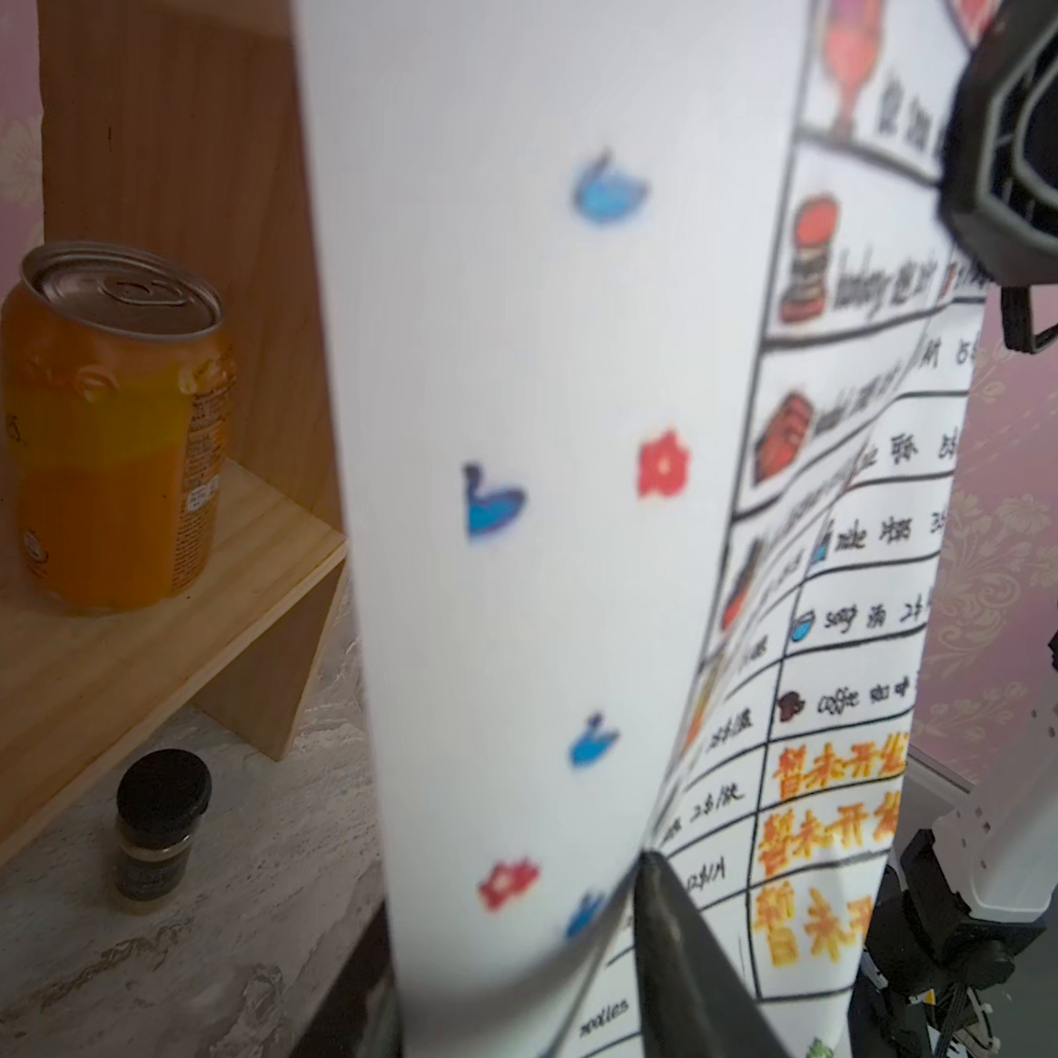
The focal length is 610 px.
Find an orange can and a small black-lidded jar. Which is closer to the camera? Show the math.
Orange can: pixel (115, 357), depth ≈ 17.8 cm
Small black-lidded jar: pixel (164, 785), depth ≈ 30.9 cm
Comparison: 17.8 < 30.9
Closer to the camera: orange can
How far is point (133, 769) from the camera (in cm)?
30.8
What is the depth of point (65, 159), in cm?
27.9
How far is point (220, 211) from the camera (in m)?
0.266
